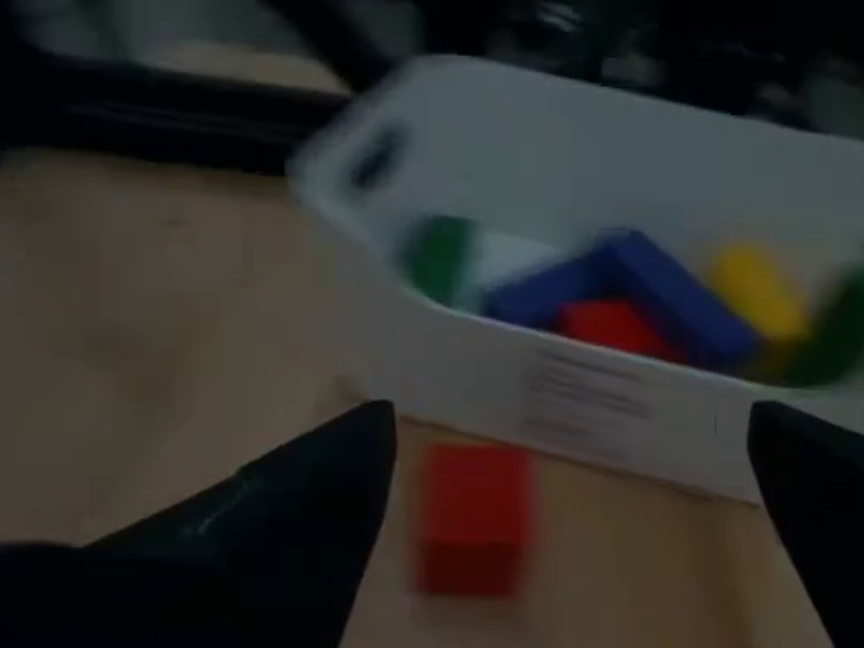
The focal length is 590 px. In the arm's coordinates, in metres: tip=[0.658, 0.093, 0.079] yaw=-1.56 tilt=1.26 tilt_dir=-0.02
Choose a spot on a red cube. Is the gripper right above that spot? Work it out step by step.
Red cube: at (470, 515)
Where the gripper would land: (528, 619)
Error right in the image ≈ -0.019 m
Error up in the image ≈ 0.012 m
Image right, in the arm's axes = (cos(yaw), sin(yaw)) = (cos(-1.56), sin(-1.56)) = (0.011, -1.000)
Image up, in the arm's axes = (-sin(yaw), cos(yaw)) = (1.000, 0.011)
Move = error right · image right + error up · image up = -0.019 · (0.011, -1.000) + 0.012 · (1.000, 0.011) = (0.012, 0.019) m
Target = tip + move = (0.658, 0.093) + (0.012, 0.019) = (0.670, 0.112) m
Length of the move = √(0.012² + 0.019²) = 0.022 m
Lined up (within 0.02 m)? 0.022 ≥ 0.02, so no
